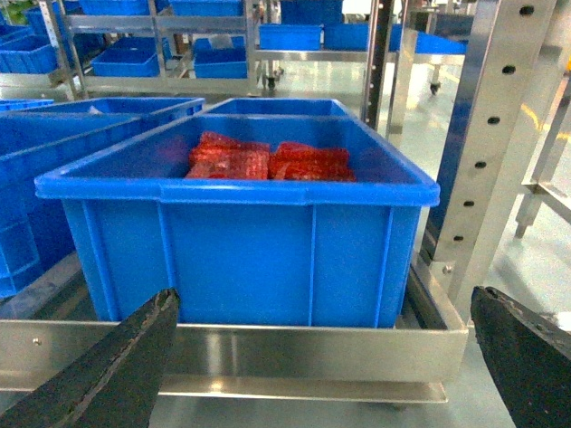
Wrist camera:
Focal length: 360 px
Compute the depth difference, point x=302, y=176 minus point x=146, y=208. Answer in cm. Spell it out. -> Thirty-one centimetres
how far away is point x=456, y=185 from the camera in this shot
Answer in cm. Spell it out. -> Forty-one centimetres
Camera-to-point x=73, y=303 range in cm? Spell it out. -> Forty-two centimetres
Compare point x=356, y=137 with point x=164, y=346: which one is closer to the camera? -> Point x=164, y=346
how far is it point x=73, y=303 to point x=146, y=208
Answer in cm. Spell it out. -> Nineteen centimetres
